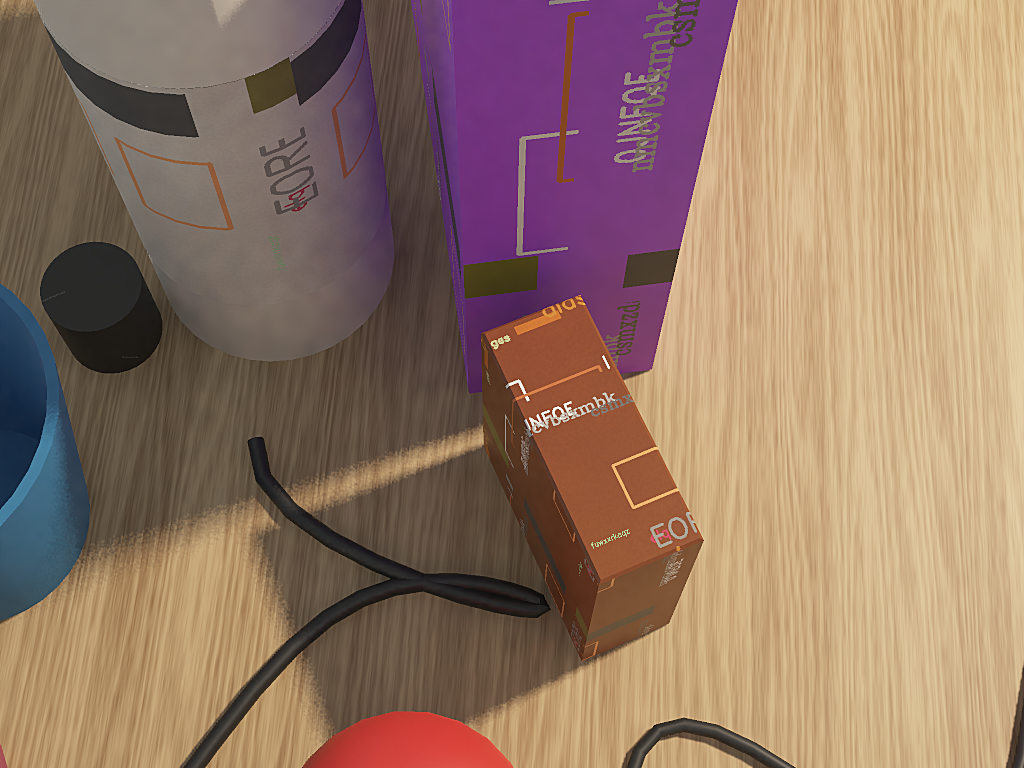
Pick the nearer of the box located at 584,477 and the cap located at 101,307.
the box

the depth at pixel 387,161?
Estimated at 50.6 cm.

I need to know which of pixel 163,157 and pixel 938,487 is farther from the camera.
Farther: pixel 938,487

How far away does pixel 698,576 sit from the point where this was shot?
About 45.0 cm.

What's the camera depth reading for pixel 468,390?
It's about 47.3 cm away.

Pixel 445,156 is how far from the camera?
I'd estimate 41.4 cm.

